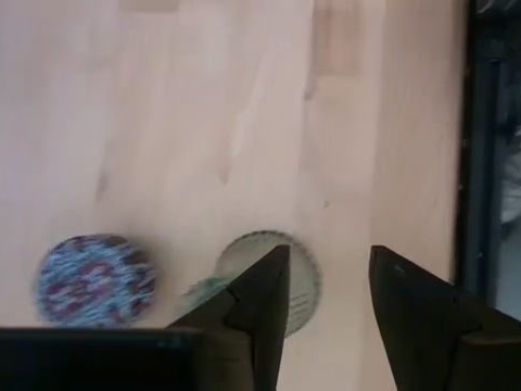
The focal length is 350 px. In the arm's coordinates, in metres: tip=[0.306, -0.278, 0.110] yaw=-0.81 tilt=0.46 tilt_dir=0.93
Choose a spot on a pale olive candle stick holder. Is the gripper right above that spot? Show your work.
Pale olive candle stick holder: at (304, 285)
Where the gripper would land: (328, 249)
Gap right in the image ≈ -0.015 m
Gap up in the image ≈ -0.023 m
Image right, in the arm's axes = (cos(yaw), sin(yaw)) = (cos(-0.81), sin(-0.81)) = (0.689, -0.724)
Image up, in the arm's axes = (-sin(yaw), cos(yaw)) = (0.724, 0.689)
Move = gap right * image right + gap up * image up = -0.015 * (0.689, -0.724) + (-0.023) * (0.724, 0.689) = (-0.027, -0.005) m
Target = tip + move = (0.306, -0.278) + (-0.027, -0.005) = (0.279, -0.283) m
Length of the move = sqrt((-0.027)^2 + (-0.005)^2) = 0.027 m
Lined up (within 0.02 m)? 0.027 >= 0.02, so no
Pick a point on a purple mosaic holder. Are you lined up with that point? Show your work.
Purple mosaic holder: at (93, 281)
Where the gripper would land: (328, 249)
Gap right in the image ≈ -0.130 m
Gap up in the image ≈ -0.017 m
Image right, in the arm's axes = (cos(yaw), sin(yaw)) = (cos(-0.81), sin(-0.81)) = (0.689, -0.724)
Image up, in the arm's axes = (-sin(yaw), cos(yaw)) = (0.724, 0.689)
Move = gap right * image right + gap up * image up = -0.130 * (0.689, -0.724) + (-0.017) * (0.724, 0.689) = (-0.102, 0.082) m
Target = tip + move = (0.306, -0.278) + (-0.102, 0.082) = (0.204, -0.196) m
Length of the move = sqrt((-0.102)^2 + 0.082^2) = 0.131 m
Lined up (within 0.02 m)? 0.131 >= 0.02, so no
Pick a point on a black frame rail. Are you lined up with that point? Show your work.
Black frame rail: at (480, 163)
Where the gripper would land: (328, 249)
Gap right in the image ≈ 0.090 m
Gap up in the image ≈ 0.051 m
Image right, in the arm's axes = (cos(yaw), sin(yaw)) = (cos(-0.81), sin(-0.81)) = (0.689, -0.724)
Image up, in the arm's axes = (-sin(yaw), cos(yaw)) = (0.724, 0.689)
Move = gap right * image right + gap up * image up = 0.090 * (0.689, -0.724) + 0.051 * (0.724, 0.689) = (0.099, -0.030) m
Target = tip + move = (0.306, -0.278) + (0.099, -0.030) = (0.405, -0.308) m
Length of the move = sqrt(0.099^2 + (-0.030)^2) = 0.103 m
Lined up (within 0.02 m)? 0.103 >= 0.02, so no
